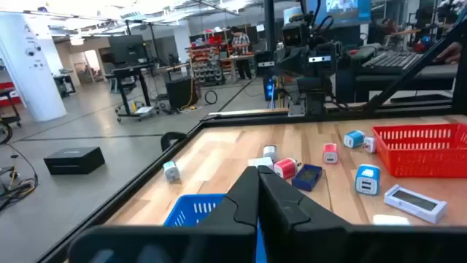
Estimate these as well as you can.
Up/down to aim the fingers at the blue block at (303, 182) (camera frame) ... down
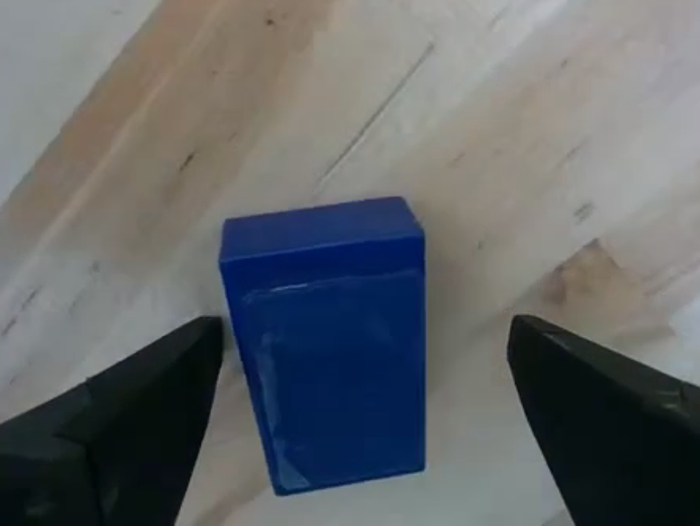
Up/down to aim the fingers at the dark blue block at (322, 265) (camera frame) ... up
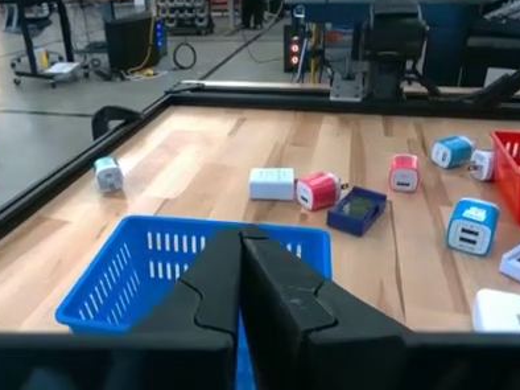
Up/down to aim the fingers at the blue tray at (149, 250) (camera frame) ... down
